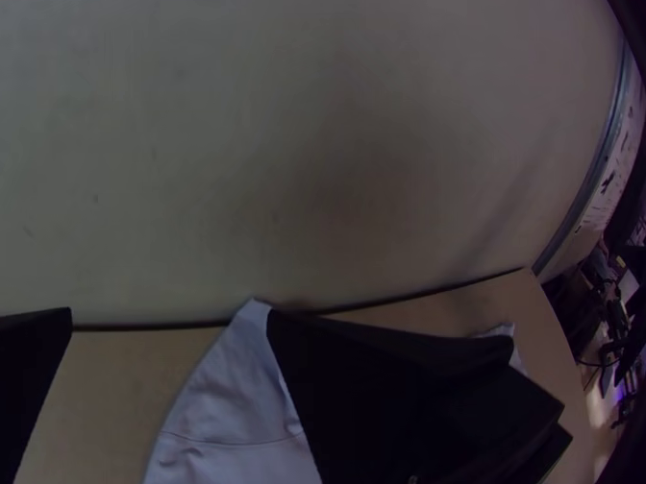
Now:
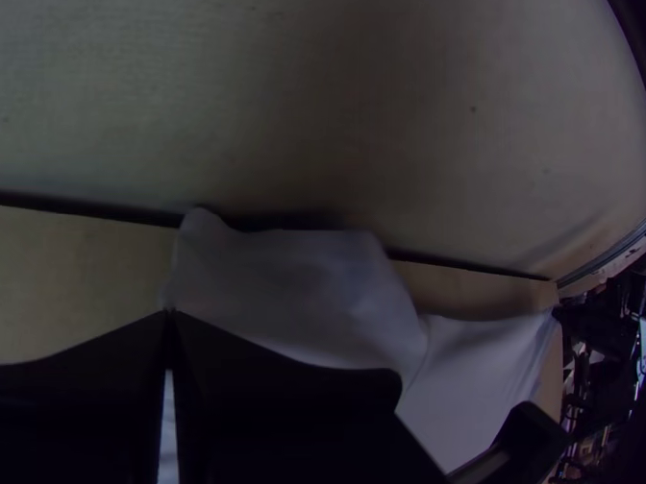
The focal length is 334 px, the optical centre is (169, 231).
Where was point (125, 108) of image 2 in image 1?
[95, 275]
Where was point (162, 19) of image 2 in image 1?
[98, 238]
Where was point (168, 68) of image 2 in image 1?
[107, 256]
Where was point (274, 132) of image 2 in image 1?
[169, 271]
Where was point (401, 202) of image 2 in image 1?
[277, 283]
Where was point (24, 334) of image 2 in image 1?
[62, 396]
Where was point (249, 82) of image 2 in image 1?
[144, 254]
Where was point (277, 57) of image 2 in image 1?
[151, 240]
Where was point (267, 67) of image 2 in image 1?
[149, 246]
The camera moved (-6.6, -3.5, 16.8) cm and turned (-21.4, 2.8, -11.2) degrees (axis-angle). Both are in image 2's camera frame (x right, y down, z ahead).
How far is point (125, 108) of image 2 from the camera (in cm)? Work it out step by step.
Same point in image 1: (95, 275)
Lens distortion: too large to triangulate
Estimated depth ≈ 15.3 cm
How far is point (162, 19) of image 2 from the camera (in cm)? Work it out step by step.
Same point in image 1: (98, 238)
Lens distortion: too large to triangulate
Estimated depth ≈ 10.9 cm
